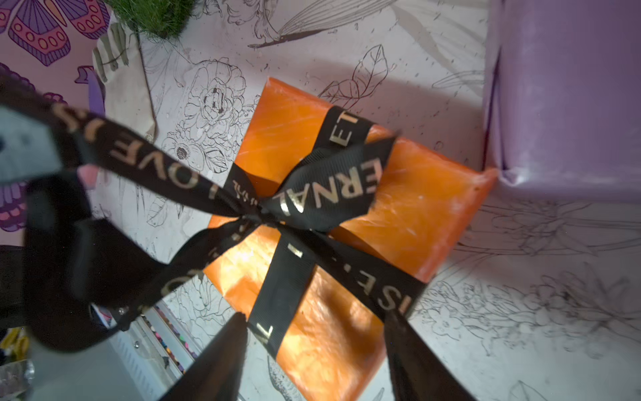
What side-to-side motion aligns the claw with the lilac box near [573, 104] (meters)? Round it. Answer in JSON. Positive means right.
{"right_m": 0.09}
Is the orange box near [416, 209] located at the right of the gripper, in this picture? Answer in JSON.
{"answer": true}
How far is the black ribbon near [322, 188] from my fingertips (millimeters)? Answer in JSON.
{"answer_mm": 54}
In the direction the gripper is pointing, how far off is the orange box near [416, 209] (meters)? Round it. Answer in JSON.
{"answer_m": 0.02}
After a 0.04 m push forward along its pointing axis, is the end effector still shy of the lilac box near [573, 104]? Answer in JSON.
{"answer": false}
